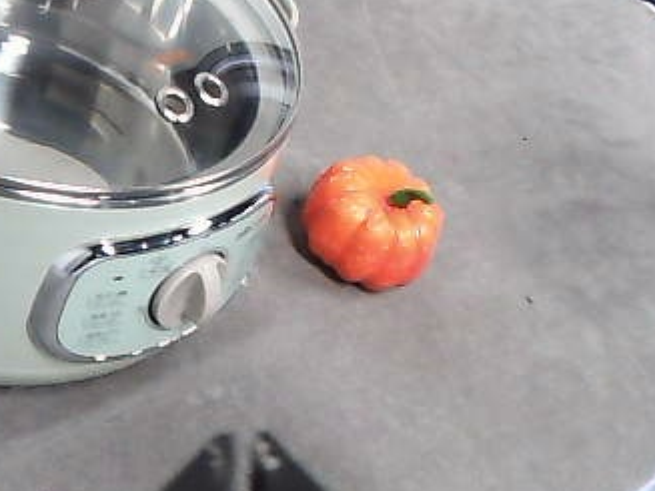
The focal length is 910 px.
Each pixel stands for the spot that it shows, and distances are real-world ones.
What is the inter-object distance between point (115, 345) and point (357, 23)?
1.529 ft

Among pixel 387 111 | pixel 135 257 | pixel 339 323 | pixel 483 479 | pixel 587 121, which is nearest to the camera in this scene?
pixel 135 257

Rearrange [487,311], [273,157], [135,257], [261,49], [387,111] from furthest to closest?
[387,111] → [487,311] → [261,49] → [273,157] → [135,257]

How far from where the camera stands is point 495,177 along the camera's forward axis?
0.687 meters

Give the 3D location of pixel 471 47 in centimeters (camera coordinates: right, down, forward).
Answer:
(12.3, -17.1, 81.1)

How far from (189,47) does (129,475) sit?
220 millimetres

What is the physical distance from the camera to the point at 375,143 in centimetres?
65.8

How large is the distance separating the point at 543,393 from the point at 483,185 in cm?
18.3

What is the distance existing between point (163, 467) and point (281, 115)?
0.171m

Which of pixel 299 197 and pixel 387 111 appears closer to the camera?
pixel 299 197

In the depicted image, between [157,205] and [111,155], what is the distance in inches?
7.06

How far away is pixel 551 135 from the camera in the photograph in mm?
759

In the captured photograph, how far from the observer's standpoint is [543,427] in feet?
1.733

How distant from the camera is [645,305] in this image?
0.648 metres

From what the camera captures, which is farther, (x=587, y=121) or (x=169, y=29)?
(x=587, y=121)

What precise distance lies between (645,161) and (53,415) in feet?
1.850

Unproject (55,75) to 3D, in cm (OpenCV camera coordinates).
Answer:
(-14.7, -9.2, 48.4)

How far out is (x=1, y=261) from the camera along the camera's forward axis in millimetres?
327

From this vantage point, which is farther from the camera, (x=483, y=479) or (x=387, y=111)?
(x=387, y=111)

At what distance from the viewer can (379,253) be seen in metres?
0.521

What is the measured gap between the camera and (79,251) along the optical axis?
331mm

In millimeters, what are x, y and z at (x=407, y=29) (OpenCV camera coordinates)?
(67, -184, 791)

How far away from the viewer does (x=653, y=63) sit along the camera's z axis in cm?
92.8
